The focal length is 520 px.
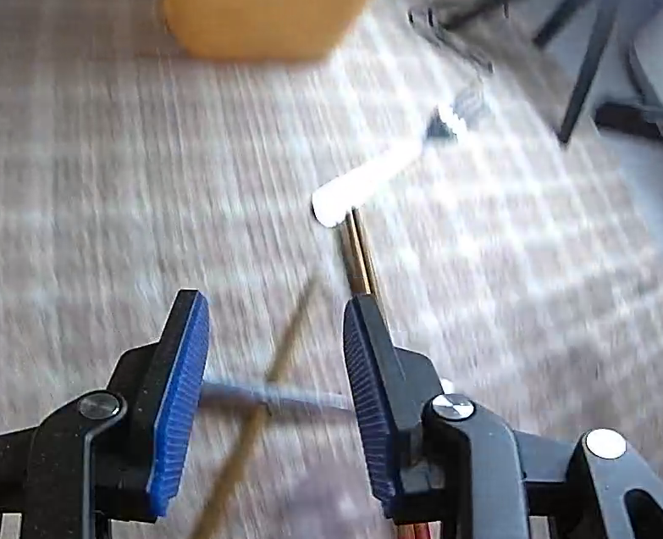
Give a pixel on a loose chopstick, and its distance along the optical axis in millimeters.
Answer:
(245, 454), 217 millimeters

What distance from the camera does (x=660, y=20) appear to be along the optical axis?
50.3 centimetres

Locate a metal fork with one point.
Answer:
(398, 167)

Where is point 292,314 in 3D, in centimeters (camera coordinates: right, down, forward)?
(-1.9, 2.2, 25.5)

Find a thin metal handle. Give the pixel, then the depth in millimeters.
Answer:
(295, 397), 239 millimeters

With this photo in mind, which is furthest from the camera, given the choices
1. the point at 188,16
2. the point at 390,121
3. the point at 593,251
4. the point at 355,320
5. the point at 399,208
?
the point at 593,251

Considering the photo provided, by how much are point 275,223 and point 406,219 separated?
8.4cm

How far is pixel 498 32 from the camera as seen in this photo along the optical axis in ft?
1.509

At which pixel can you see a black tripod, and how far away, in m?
(602,11), 0.342 m

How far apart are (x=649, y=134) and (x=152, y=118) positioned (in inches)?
10.11

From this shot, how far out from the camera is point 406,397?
0.086m

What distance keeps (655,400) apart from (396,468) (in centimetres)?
37.4

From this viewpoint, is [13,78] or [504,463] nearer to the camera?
[504,463]

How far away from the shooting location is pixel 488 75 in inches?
16.40

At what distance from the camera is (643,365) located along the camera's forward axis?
1.157ft

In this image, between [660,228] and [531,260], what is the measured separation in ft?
0.707

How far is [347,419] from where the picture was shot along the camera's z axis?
24.6 centimetres

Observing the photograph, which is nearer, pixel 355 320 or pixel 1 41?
pixel 355 320

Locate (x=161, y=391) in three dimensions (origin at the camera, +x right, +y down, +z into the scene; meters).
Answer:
(-0.028, 0.022, 0.084)

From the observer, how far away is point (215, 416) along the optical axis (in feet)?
0.723

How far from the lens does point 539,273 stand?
340mm
